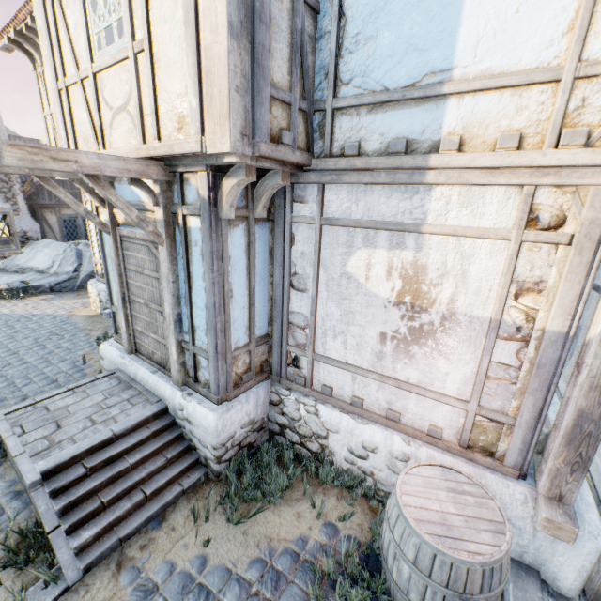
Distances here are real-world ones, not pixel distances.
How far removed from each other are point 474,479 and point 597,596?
5.08 feet

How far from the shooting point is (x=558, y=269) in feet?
8.36

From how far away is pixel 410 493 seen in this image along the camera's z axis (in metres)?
2.77

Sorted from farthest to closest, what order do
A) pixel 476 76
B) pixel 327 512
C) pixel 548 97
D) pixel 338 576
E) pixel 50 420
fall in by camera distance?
1. pixel 50 420
2. pixel 327 512
3. pixel 338 576
4. pixel 476 76
5. pixel 548 97

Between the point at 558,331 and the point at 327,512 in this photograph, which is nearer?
the point at 558,331

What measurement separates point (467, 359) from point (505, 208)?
1496 mm

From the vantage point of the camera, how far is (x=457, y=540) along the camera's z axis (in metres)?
2.39

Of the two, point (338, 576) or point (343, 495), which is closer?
point (338, 576)

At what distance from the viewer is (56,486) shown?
321 centimetres

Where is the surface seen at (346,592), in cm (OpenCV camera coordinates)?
(44, 276, 285)

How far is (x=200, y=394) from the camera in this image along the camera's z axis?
4.18 meters

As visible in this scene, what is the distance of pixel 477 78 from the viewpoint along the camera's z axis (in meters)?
2.52

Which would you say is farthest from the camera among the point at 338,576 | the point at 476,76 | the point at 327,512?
the point at 327,512

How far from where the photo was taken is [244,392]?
4273mm

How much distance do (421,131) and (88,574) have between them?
541 centimetres

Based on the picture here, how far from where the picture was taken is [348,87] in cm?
309

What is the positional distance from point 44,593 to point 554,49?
632 centimetres

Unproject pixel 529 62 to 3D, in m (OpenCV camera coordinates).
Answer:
(1.79, -1.87, 2.36)

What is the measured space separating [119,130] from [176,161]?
1047 mm

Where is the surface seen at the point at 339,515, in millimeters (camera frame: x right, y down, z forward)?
(476, 2621, 3670)

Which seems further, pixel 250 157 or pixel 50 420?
pixel 50 420

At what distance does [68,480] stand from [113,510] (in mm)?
591

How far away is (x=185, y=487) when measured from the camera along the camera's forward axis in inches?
150
